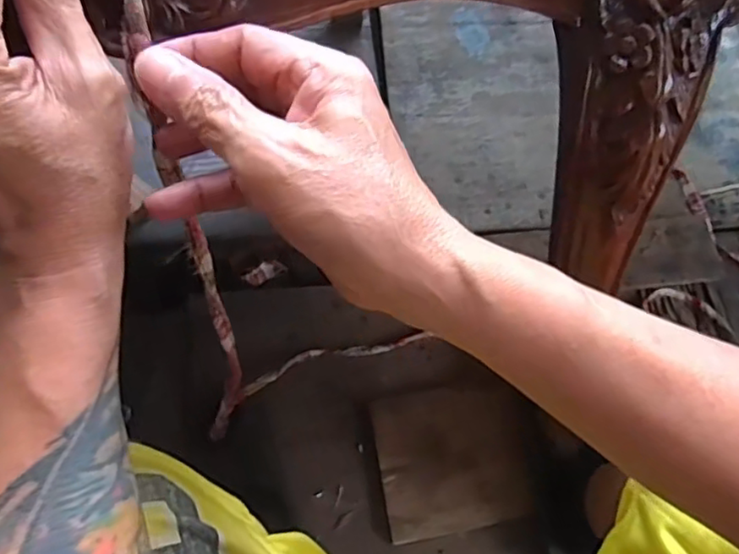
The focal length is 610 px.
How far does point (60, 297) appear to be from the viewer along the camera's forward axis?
241 mm

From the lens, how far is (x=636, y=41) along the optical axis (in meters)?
0.289

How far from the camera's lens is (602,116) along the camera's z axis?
313mm

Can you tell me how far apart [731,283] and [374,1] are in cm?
79.6

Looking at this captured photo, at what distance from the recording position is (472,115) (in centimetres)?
95.8

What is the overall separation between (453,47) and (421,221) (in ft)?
2.841

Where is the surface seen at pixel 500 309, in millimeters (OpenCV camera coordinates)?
(47, 12, 220)

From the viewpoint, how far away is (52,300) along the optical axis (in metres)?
0.241

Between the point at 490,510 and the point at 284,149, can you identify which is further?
the point at 490,510

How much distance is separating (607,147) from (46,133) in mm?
263

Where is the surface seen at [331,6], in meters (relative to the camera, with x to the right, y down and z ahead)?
(-0.017, -0.125, 0.277)

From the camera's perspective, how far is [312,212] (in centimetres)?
20.9

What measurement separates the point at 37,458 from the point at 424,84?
841 millimetres

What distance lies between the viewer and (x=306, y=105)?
22.6cm

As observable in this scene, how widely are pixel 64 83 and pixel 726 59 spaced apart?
1.102 metres

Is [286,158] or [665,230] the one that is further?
[665,230]

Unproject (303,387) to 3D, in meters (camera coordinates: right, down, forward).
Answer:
(-0.082, 0.137, 0.779)

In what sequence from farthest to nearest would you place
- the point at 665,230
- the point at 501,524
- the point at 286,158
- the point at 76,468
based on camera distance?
the point at 665,230, the point at 501,524, the point at 76,468, the point at 286,158

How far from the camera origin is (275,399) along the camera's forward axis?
30.32 inches

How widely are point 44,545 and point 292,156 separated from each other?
0.572 ft

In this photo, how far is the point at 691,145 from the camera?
3.102 ft

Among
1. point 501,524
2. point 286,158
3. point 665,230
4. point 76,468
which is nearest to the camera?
point 286,158

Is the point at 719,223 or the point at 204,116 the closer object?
the point at 204,116
